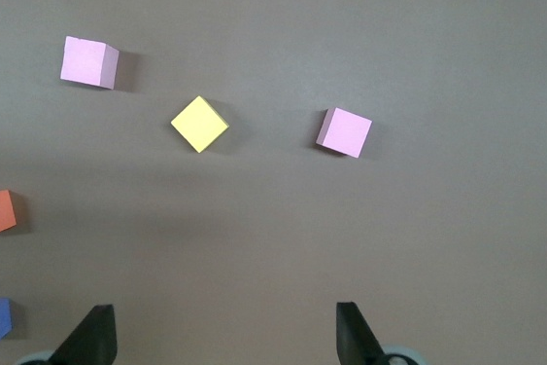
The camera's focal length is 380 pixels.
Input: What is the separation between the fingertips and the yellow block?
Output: roughly 43 centimeters
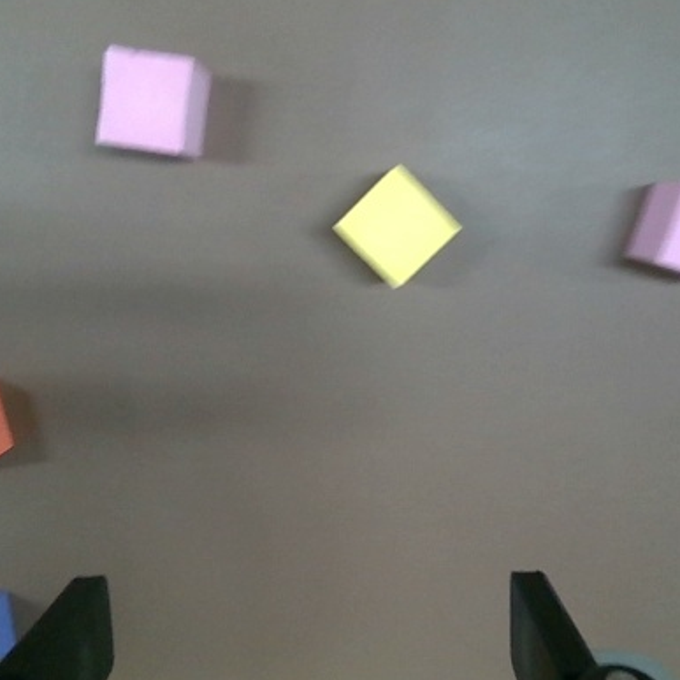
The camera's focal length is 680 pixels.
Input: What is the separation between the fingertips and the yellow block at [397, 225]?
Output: roughly 35 centimeters
